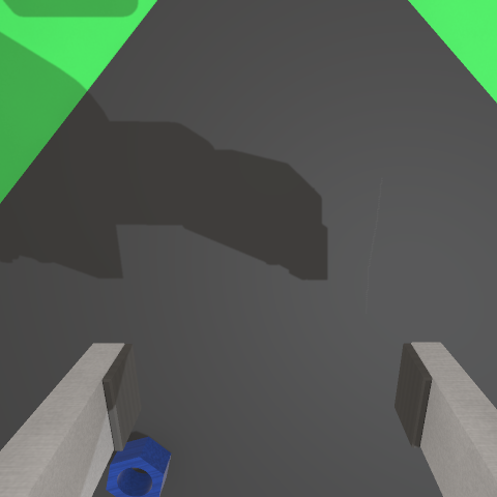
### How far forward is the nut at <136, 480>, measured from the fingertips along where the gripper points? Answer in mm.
about 51 mm

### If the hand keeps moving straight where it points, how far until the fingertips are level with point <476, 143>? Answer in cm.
about 7 cm

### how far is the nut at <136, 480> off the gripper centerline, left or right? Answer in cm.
7 cm left

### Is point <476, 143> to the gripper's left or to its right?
right

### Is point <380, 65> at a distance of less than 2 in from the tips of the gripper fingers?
no

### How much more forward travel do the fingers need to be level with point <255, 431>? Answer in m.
about 0.06 m

